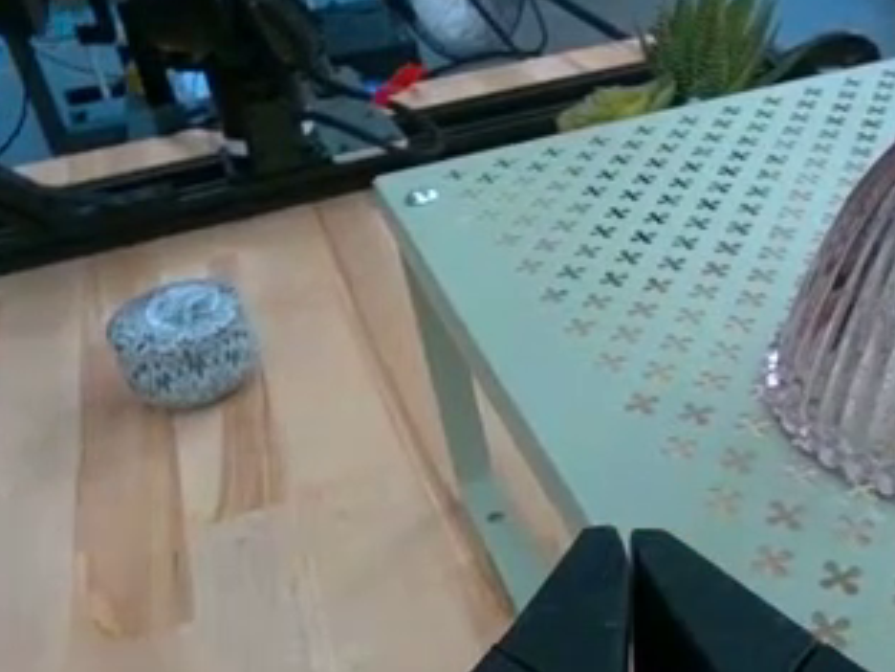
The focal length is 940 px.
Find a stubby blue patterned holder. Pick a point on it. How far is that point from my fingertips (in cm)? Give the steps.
Where the fingertips would meet: pixel (647, 580), depth ≈ 10.9 cm
Stubby blue patterned holder: pixel (179, 334), depth ≈ 41.5 cm
Ahead = object depth - fingertip depth = 41.5 - 10.9 = 30.6 cm
Right of the fingertips ≈ -17.9 cm
Down from the fingertips ≈ -5.7 cm
Straight-line distance = √(ahead² + right² + down²) = √(30.6² + (-17.9)² + (-5.7)²) = 35.9 cm
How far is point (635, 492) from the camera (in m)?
0.170
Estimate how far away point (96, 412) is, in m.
0.440
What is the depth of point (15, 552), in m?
0.368
